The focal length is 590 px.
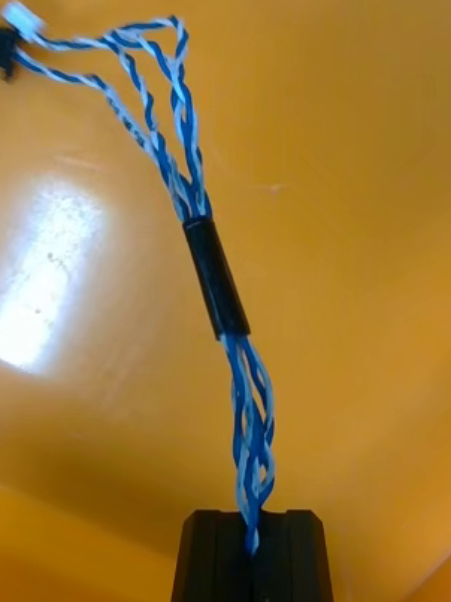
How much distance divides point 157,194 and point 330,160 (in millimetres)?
46

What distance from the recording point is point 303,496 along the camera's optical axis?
20.2 cm

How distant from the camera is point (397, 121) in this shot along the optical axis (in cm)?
14.3

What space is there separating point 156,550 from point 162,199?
0.424ft

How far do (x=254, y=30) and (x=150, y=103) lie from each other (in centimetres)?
3.1

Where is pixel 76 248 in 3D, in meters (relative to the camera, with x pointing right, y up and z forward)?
(-0.041, 0.015, 0.165)

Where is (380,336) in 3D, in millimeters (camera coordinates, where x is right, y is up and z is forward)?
(45, -10, 172)

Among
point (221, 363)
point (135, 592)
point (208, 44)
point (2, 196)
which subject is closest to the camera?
point (208, 44)

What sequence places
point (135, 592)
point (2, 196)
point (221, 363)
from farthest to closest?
point (135, 592) > point (221, 363) > point (2, 196)

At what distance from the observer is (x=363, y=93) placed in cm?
14.0

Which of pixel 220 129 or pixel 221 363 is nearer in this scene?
pixel 220 129

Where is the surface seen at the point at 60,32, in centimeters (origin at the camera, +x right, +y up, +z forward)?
(-4.0, 6.5, 13.8)

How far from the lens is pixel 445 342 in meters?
0.171

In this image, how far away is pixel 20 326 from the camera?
17.7 cm

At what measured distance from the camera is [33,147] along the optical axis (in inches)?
5.99

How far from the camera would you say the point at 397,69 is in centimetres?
13.7

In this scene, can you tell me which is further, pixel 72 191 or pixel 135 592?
pixel 135 592

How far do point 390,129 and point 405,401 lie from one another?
8.4cm

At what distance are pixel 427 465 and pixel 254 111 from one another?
0.414ft

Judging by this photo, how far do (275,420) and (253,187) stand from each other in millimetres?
76

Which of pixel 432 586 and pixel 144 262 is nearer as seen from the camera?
pixel 144 262

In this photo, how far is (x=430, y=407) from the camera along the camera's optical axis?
0.598 feet

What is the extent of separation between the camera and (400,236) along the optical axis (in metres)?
0.157
